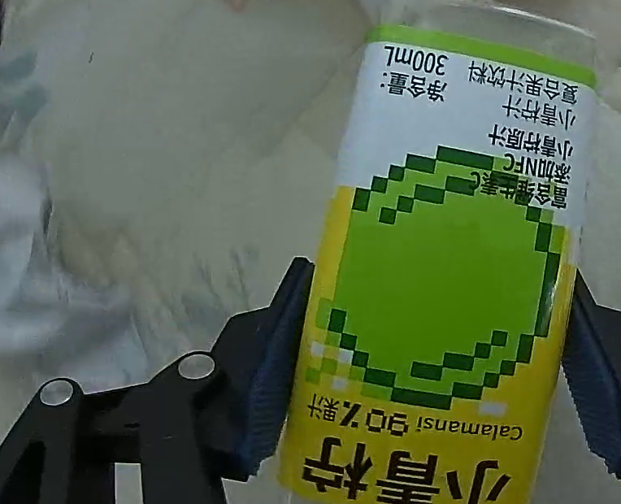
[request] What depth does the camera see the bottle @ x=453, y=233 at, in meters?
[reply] 0.089 m.
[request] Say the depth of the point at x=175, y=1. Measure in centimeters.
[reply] 18.7 cm.
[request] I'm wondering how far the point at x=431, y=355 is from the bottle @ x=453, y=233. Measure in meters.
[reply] 0.023 m.
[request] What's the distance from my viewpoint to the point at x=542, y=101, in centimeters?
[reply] 8.5 cm.
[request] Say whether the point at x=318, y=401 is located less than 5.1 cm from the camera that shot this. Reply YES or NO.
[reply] NO.
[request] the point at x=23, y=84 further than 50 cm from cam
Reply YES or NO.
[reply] NO.
